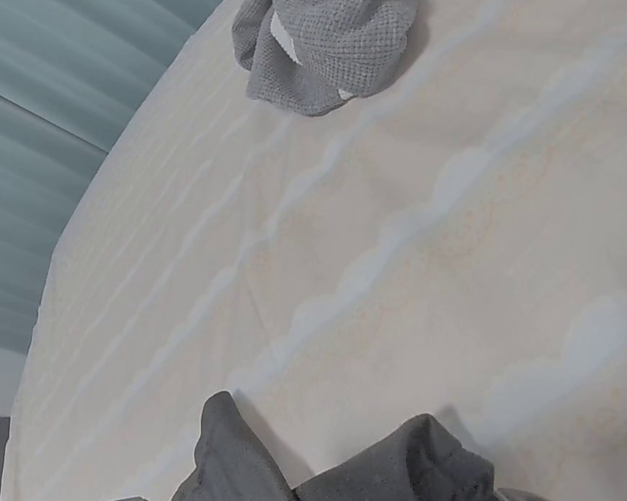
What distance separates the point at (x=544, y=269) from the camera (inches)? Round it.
I'd estimate 4 inches.
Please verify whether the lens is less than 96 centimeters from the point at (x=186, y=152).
Yes.
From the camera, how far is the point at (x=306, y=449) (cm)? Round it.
It's about 13 centimeters away.
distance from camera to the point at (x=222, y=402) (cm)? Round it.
It's 16 centimeters away.
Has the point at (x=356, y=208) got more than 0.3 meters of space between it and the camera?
No.
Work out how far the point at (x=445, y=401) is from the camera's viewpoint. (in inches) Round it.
Maybe 4 inches.
